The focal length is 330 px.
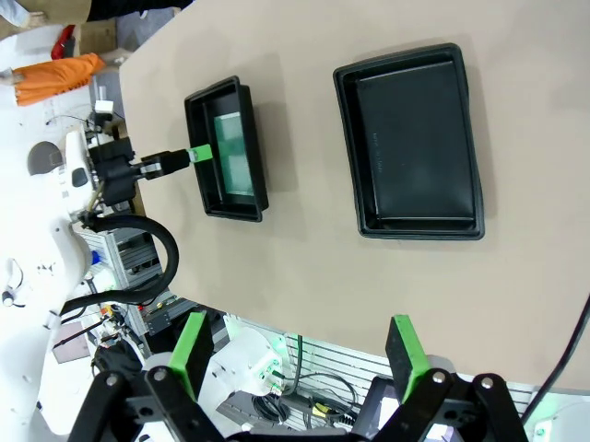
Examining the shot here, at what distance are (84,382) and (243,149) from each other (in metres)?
2.870

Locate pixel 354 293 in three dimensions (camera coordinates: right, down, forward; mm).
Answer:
(83, 87, 444)

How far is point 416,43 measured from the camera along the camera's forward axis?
28.6cm

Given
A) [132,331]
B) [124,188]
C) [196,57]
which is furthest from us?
[132,331]

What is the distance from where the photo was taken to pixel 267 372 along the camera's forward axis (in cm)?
80.3

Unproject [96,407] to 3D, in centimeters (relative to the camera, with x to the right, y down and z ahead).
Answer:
(-5.6, 5.0, 7.2)

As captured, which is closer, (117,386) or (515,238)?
(117,386)

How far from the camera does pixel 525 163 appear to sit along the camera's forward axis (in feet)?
0.854

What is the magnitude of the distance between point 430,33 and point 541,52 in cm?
11.6

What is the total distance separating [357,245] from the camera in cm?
41.6

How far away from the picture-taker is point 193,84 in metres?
0.509

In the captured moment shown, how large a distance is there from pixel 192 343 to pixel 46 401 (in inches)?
118.13

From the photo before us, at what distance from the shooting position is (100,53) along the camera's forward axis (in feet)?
6.869

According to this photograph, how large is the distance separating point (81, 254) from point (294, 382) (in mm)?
585

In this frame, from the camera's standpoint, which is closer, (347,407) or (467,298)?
(467,298)

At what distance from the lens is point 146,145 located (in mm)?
665

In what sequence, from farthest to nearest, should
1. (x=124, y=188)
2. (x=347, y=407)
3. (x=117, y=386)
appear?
1. (x=347, y=407)
2. (x=124, y=188)
3. (x=117, y=386)

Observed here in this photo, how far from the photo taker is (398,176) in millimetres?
351

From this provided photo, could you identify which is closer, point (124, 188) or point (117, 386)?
point (117, 386)

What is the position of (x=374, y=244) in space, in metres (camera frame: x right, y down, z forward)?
(0.100, 0.018, 0.400)

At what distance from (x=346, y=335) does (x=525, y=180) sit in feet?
1.095

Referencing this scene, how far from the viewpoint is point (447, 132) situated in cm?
30.1
